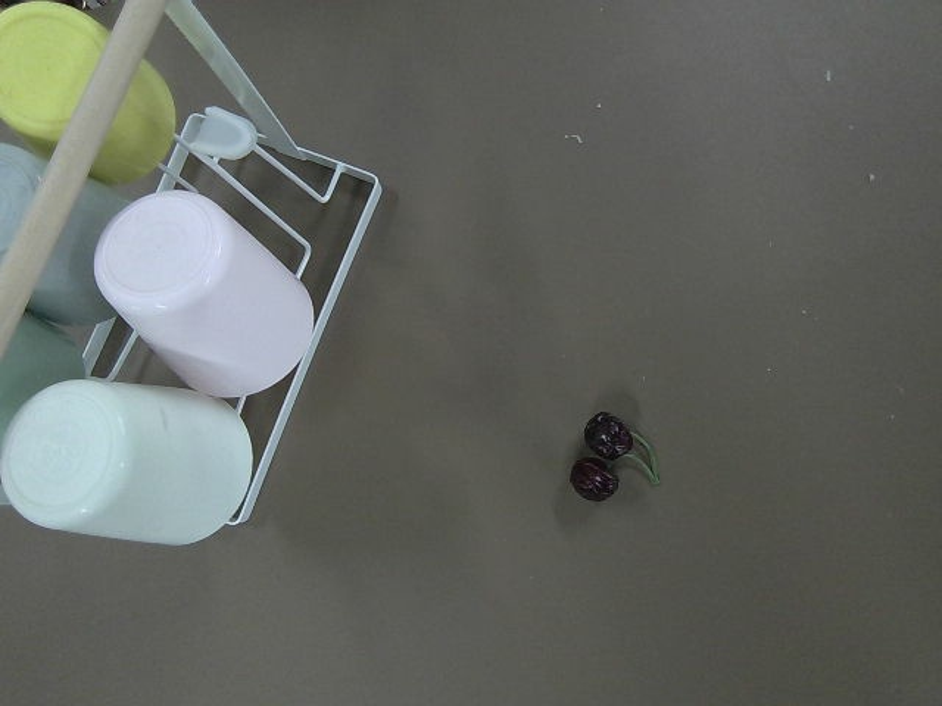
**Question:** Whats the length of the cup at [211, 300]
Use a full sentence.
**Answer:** The longest side of the cup at [211, 300] is approximately 10.0 cm.

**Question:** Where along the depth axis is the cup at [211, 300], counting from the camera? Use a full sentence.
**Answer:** The distance from the camera to the cup at [211, 300] is 27.0 cm.

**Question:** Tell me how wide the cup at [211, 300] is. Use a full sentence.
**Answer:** Edge to edge, the cup at [211, 300] spans 6.3 cm.

